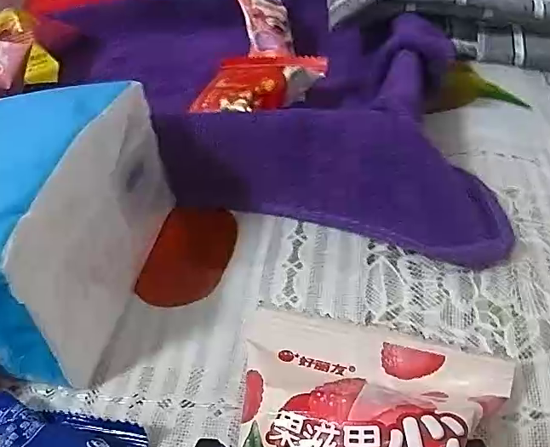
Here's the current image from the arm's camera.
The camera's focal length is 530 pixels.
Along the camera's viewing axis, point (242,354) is 146 mm out.
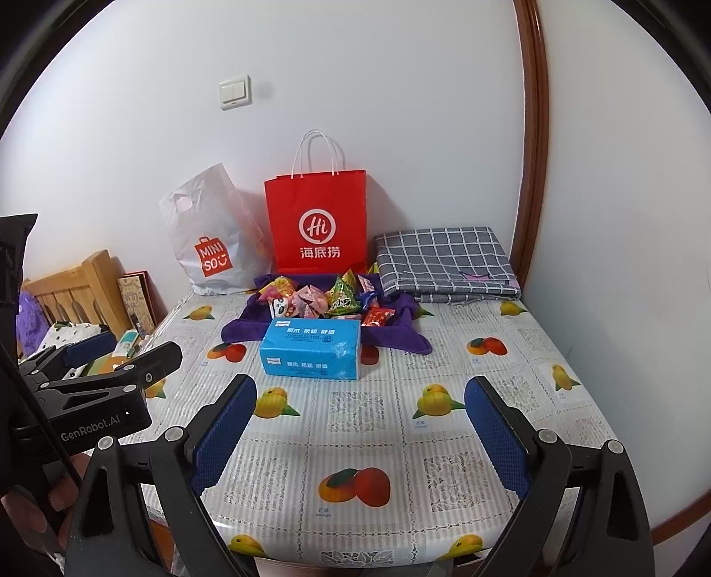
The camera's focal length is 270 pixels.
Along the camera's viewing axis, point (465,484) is 256 mm out.
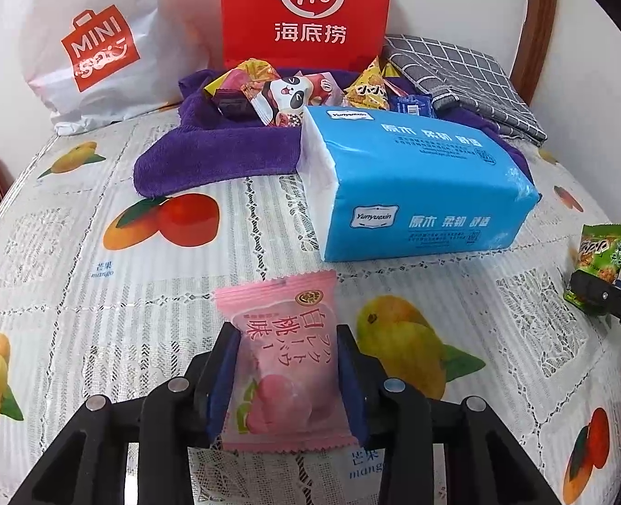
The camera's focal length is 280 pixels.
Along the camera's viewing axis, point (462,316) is 140 mm out.
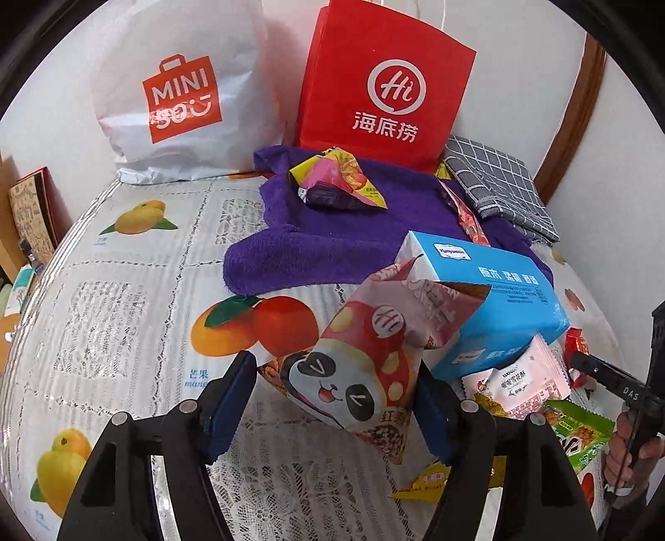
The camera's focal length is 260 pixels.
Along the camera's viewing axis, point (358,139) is 309 mm out.
